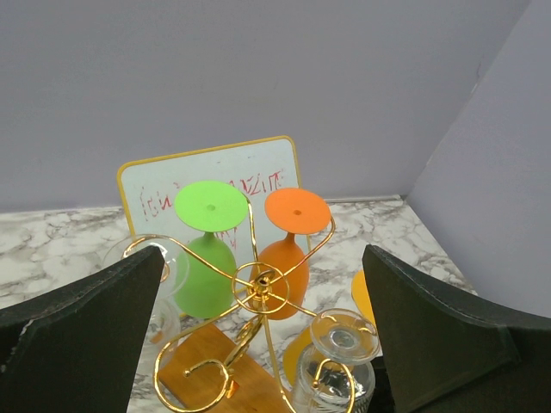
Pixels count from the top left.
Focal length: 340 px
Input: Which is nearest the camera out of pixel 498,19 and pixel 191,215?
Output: pixel 191,215
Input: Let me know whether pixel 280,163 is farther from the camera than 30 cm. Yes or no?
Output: yes
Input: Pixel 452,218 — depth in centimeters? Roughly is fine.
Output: 94 cm
